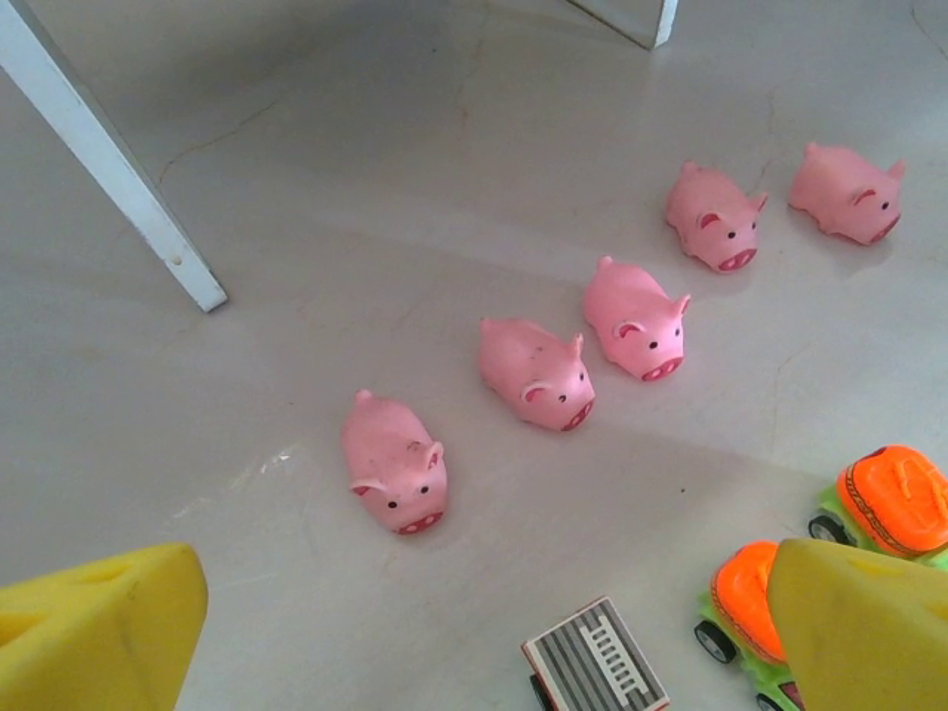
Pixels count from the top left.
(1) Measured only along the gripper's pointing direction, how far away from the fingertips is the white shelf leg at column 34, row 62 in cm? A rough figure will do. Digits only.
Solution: 11
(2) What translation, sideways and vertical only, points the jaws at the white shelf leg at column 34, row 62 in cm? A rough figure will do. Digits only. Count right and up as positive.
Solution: -12, +8
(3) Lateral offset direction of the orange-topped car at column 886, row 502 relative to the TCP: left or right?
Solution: right
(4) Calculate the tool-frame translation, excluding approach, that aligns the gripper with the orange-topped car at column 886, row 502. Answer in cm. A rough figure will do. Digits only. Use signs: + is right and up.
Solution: +12, -4
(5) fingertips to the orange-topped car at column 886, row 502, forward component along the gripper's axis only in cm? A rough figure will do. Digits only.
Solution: 6
